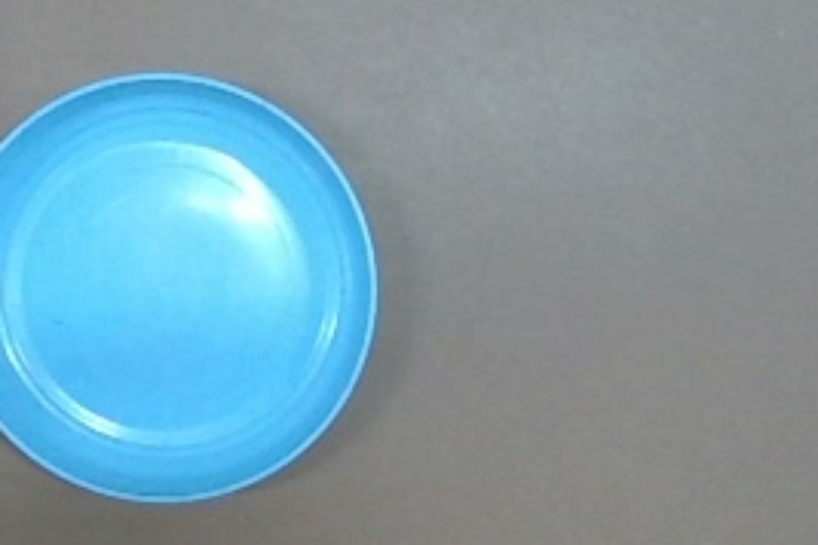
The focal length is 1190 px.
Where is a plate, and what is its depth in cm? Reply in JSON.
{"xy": [163, 267], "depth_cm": 55.7}
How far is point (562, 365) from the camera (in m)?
0.570
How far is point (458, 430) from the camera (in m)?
0.572
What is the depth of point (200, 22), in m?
0.553
